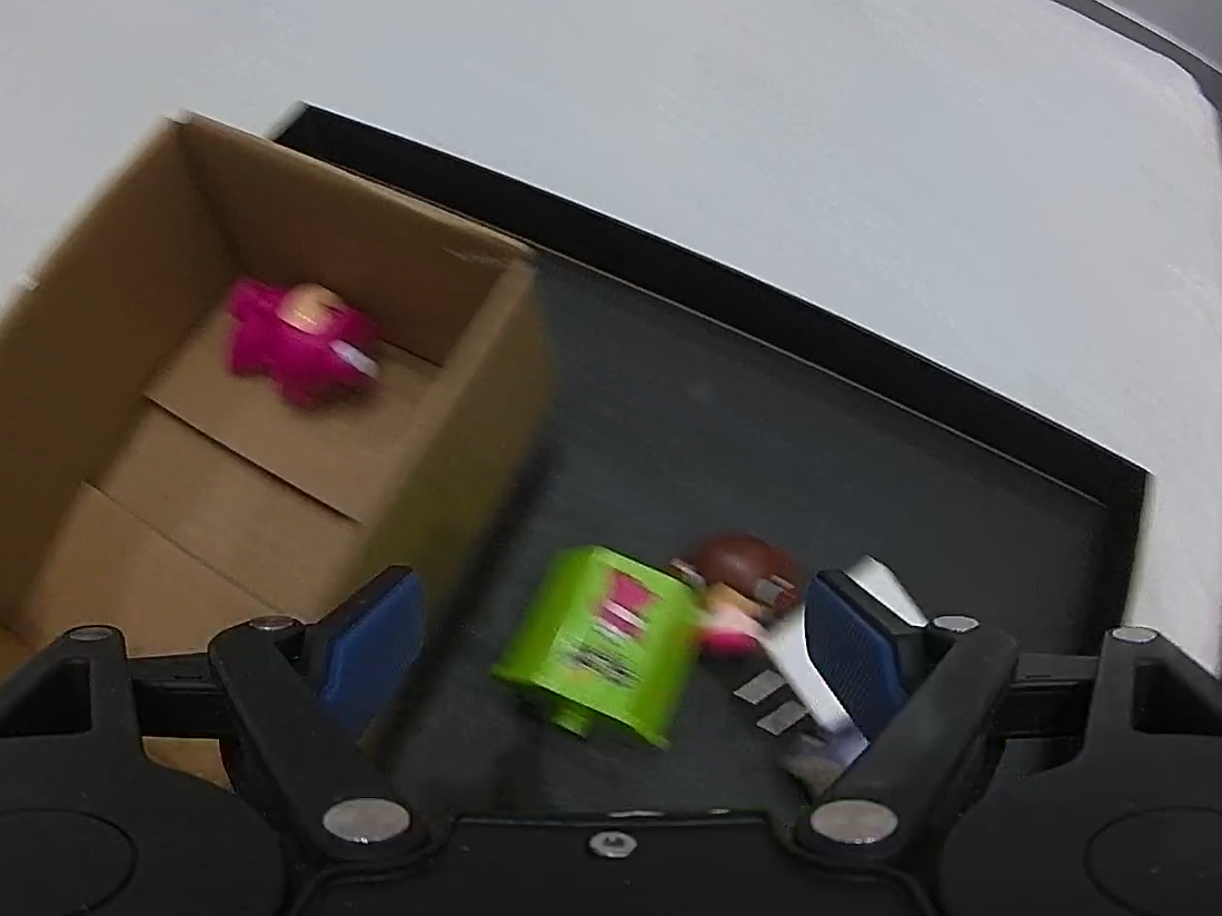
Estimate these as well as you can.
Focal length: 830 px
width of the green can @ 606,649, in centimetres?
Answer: 5.6 cm
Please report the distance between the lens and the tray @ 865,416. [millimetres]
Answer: 335 mm
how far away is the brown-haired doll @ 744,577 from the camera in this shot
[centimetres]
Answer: 27.6 cm
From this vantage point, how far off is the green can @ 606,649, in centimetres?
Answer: 24.4 cm
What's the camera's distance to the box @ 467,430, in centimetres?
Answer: 23.4 cm
